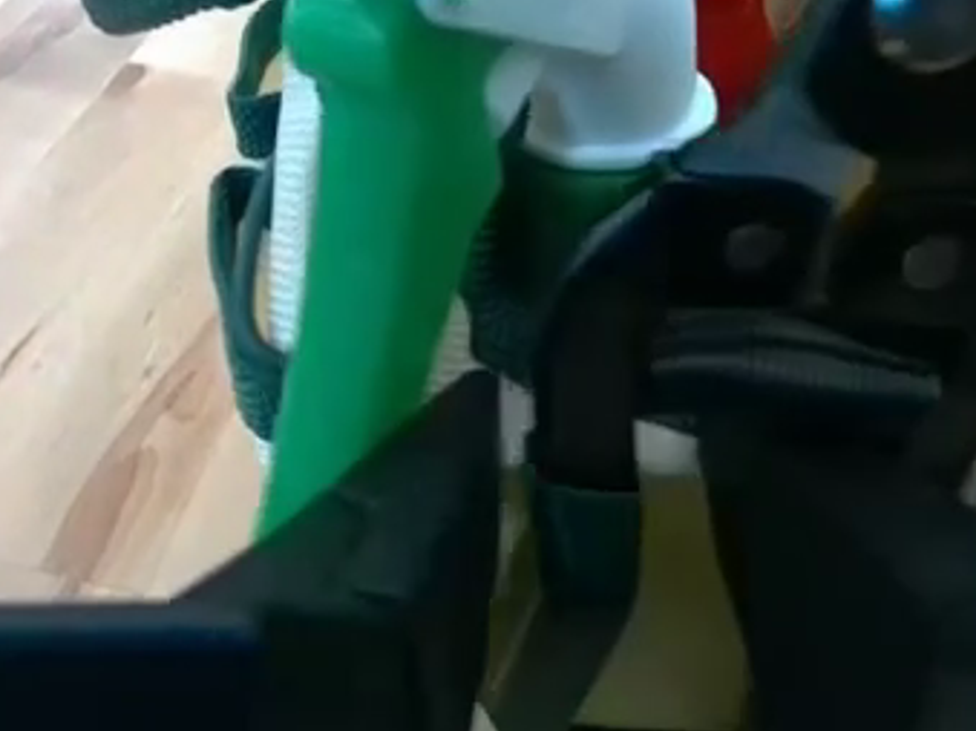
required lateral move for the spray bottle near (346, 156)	left
